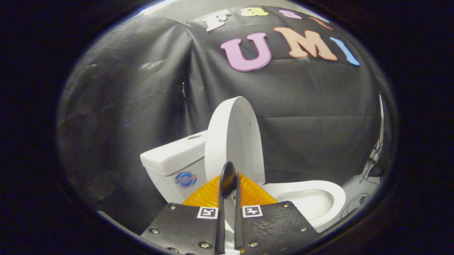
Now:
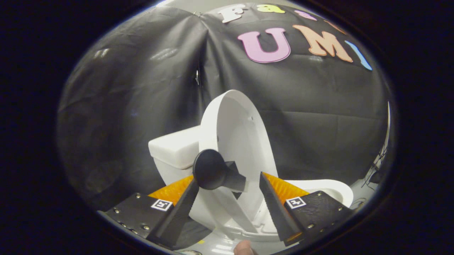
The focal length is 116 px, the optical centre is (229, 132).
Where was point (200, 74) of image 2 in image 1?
[186, 86]
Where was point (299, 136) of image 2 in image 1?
[283, 140]
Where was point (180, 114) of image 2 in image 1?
[167, 128]
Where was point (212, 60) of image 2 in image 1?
[197, 71]
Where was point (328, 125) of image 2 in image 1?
[312, 127]
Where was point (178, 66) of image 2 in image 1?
[164, 81]
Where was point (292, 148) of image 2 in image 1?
[278, 152]
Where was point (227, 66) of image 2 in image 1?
[211, 76]
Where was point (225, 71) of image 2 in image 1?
[209, 81]
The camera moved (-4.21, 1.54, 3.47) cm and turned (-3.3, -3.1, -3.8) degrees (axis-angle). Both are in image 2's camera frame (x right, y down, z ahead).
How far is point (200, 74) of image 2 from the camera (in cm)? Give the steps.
In image 1: (186, 86)
Lens distortion: too large to triangulate
Depth ≈ 62.0 cm
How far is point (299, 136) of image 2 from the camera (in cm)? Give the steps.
In image 1: (283, 140)
Lens distortion: too large to triangulate
Depth ≈ 53.4 cm
